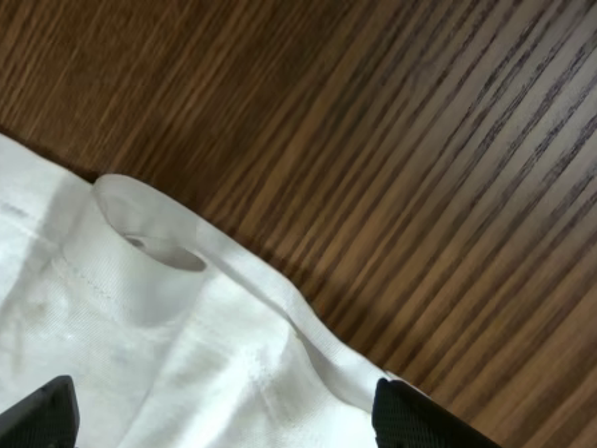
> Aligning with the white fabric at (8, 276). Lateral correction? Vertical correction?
Left by 75 millimeters / up by 1 millimeter
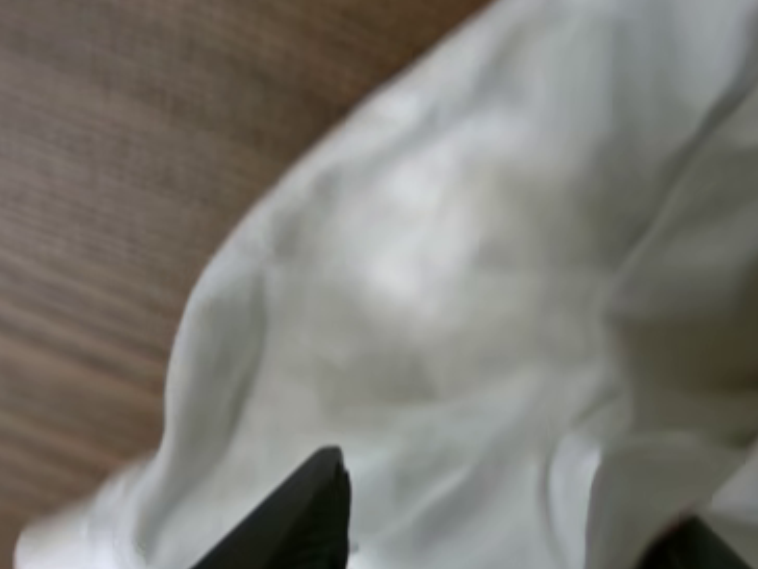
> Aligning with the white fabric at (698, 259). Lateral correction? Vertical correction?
Right by 39 millimeters / up by 18 millimeters
